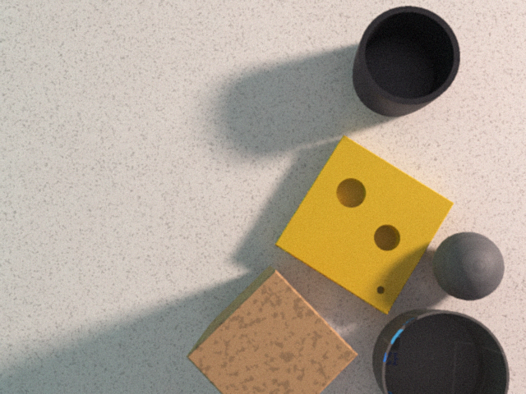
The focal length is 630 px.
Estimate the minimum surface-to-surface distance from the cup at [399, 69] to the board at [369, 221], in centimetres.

Approximately 2.4 cm

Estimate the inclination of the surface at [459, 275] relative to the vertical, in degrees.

Approximately 55 deg

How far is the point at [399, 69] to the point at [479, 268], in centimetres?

Approximately 13.0 cm

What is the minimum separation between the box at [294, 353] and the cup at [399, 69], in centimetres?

Approximately 11.3 cm

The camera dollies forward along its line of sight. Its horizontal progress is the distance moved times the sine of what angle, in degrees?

Approximately 5 deg

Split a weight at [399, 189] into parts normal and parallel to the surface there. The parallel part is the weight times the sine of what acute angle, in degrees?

Approximately 0 deg

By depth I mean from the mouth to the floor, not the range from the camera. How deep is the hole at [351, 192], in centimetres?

Approximately 0.8 cm

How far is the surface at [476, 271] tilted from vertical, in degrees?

Approximately 81 deg

